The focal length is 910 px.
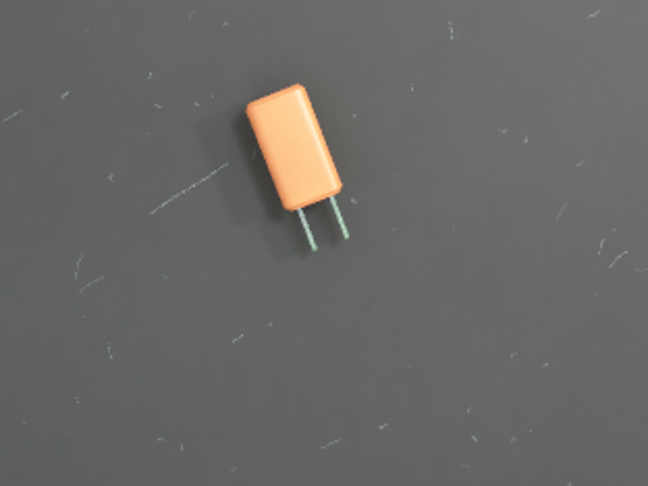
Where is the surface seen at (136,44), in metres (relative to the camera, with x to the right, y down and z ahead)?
(-0.071, -0.075, 0.339)

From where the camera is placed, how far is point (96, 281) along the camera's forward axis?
1.158 feet

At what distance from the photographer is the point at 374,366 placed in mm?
364

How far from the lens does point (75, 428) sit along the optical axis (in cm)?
36.2

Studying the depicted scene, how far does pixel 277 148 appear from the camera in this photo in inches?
12.99

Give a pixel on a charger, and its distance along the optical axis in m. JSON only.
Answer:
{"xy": [295, 152], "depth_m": 0.330}

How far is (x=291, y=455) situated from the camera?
36.8cm

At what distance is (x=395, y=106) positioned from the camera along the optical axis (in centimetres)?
34.8

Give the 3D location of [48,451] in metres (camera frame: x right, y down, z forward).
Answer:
(-0.111, 0.085, 0.363)

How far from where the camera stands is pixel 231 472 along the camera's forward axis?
36.8cm

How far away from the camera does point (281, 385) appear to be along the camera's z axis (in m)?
0.363
